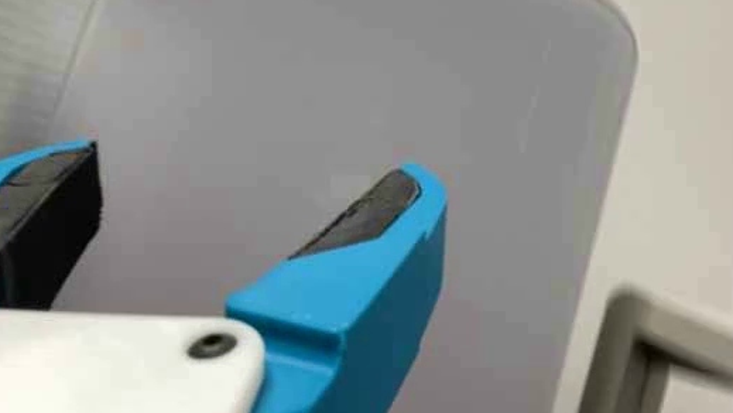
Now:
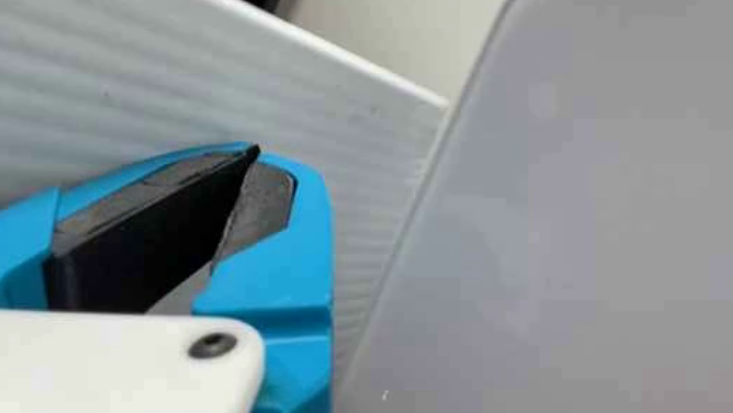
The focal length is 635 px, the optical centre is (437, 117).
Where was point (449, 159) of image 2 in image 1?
[96, 23]
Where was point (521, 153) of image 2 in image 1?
[144, 14]
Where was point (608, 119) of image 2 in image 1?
out of view
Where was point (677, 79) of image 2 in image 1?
out of view
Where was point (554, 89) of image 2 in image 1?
out of view
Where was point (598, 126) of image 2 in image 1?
out of view
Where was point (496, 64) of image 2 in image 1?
out of view
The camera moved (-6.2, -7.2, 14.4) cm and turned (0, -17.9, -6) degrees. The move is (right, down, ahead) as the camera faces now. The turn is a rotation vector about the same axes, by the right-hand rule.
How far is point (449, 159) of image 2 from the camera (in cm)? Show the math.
Same point in image 1: (96, 23)
Lens distortion: small
Corrected for the turn = (96, 23) rotated by (0, 17.9, 6) degrees = (331, 11)
Parallax in y = 11 − 159 = -148 px
Pixels from centre = 11 − 117 = -106 px
Depth = (focal length × move down − pixels from centre × move ahead) ÷ parallax = (635 × (-7.2) − (-106) × 14.4) ÷ (-148) = (-4572 − (-1526.4)) ÷ (-148) = -3045.6 ÷ (-148) = 20.6 cm
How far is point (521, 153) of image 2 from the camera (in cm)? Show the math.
Same point in image 1: (144, 14)
Lens distortion: small
Corrected for the turn = (144, 14) rotated by (0, 17.9, 6) degrees = (371, 5)
Parallax in x = 371 − 521 = -150 px
Pixels from centre = 371 − 437 = -66 px
Depth = (focal length × move right − pixels from centre × move ahead) ÷ parallax = (635 × (-6.2) − (-66) × 14.4) ÷ (-150) = (-3937 − (-950.4)) ÷ (-150) = -2986.6 ÷ (-150) = 19.9 cm
